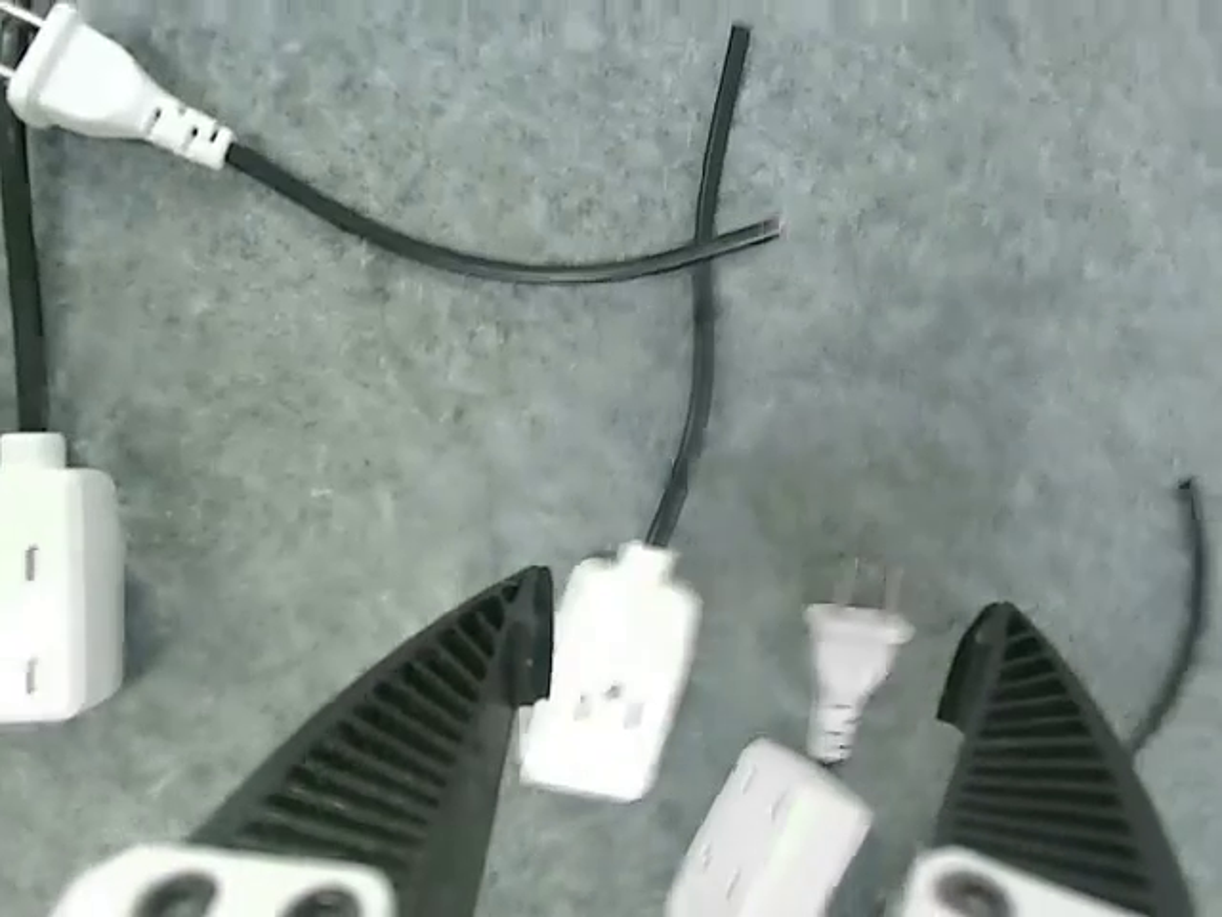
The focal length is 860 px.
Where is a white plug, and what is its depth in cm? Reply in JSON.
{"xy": [62, 539], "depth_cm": 16.7}
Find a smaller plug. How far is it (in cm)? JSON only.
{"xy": [854, 639], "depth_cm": 21.3}
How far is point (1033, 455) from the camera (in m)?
0.237
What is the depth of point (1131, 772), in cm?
8.9
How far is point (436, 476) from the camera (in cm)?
20.1
